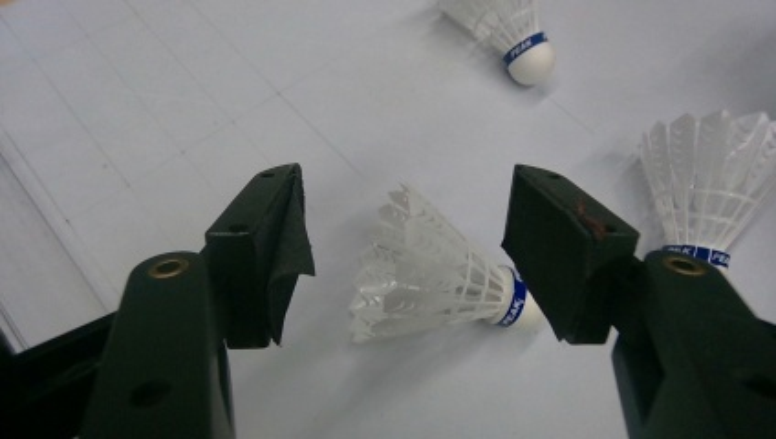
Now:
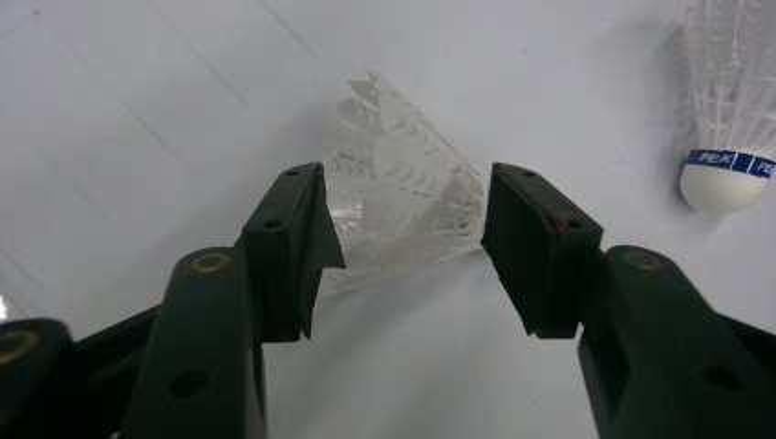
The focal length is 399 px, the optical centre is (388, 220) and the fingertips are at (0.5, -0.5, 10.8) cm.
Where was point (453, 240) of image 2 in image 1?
[467, 308]
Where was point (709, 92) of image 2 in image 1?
[671, 204]
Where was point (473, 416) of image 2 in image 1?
out of view
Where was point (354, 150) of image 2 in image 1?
[389, 243]
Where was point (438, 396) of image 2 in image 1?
out of view
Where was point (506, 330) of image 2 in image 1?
[517, 396]
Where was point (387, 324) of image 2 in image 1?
[409, 385]
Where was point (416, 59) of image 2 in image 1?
[437, 178]
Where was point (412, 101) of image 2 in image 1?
[431, 202]
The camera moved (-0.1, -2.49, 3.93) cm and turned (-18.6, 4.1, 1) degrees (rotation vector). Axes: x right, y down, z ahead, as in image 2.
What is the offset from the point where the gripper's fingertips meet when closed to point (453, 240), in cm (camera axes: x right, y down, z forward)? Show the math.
In image 1: (467, 308)
Lens distortion: small
Corrected for the turn = (467, 308) rotated by (18.6, -4.1, -1) degrees = (437, 176)
Parallax in y = 176 - 240 = -64 px
Pixels from centre = 176 - 220 = -44 px
Depth = (focal length * move down - pixels from centre * move ahead) / parallax = (399 * (-2.49) - (-44) * 3.93) / (-64) = (-993.51 - (-172.92)) / (-64) = -820.59 / (-64) = 12.8 cm
Right of the camera = (x - centre x) * depth / focal length = (453 - 388) * 12.8 / 399 = 2.1 cm
Down from the camera = (y - centre y) * depth / focal length = (240 - 220) * 12.8 / 399 = 0.6 cm
From the fingertips = (right, down, depth) - fingertips = (2.1, 0.6, 12.8) - (0.5, -0.5, 10.8) = (1.6, 1.1, 2.0) cm
Between the fingers? no
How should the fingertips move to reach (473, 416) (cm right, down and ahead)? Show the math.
In image 1: out of view, so can't triangulate
Depth ≈ 14.5 cm
Right of the camera = (x - centre x) * depth / focal length = (473 - 388) * 14.5 / 399 = 3.1 cm
Down from the camera = (y - centre y) * depth / focal length = (416 - 220) * 14.5 / 399 = 7.1 cm
From the fingertips = (right, down, depth) - fingertips = (3.1, 7.1, 14.5) - (0.5, -0.5, 10.8) = (2.6, 7.6, 3.7) cm
Between the fingers? no
